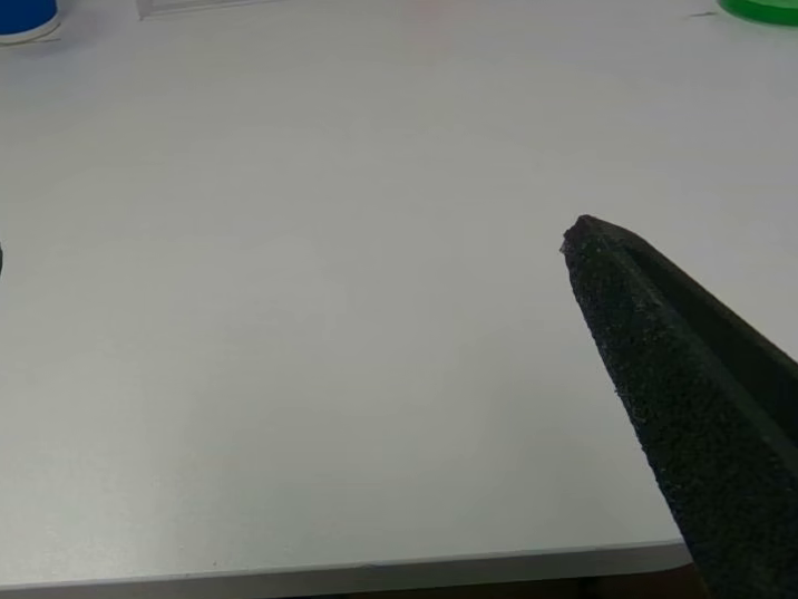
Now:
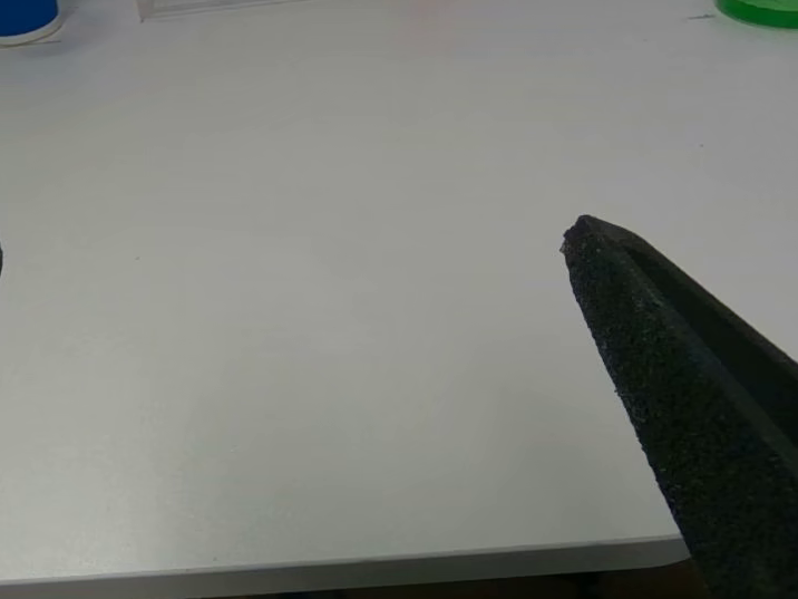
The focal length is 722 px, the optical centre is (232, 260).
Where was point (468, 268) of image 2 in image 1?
[470, 269]
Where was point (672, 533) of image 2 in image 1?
[674, 537]
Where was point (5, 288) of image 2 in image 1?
[3, 289]
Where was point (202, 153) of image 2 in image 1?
[202, 153]
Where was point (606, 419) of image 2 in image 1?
[609, 422]
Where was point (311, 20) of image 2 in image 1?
[311, 18]
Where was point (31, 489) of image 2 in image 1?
[31, 492]
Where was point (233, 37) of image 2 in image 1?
[233, 35]
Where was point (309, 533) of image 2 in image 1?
[310, 538]
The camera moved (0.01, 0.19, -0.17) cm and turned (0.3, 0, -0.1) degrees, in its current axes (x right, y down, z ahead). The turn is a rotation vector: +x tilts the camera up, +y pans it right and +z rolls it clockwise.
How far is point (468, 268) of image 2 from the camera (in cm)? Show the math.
In image 1: (470, 269)
Lens distortion: small
With the camera's turn undone = (470, 269) rotated by (-0.3, 0, 0.1) degrees = (470, 273)
Disparity in y = 273 − 268 = 5 px, too small to triangulate
Depth ≈ 30.0 cm
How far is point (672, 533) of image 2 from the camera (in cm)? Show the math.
In image 1: (674, 537)
Lens distortion: small
With the camera's turn undone = (674, 537) rotated by (-0.3, 0, 0.1) degrees = (674, 542)
Disparity in y = 542 − 533 = 9 px, too small to triangulate
Depth ≈ 20.7 cm
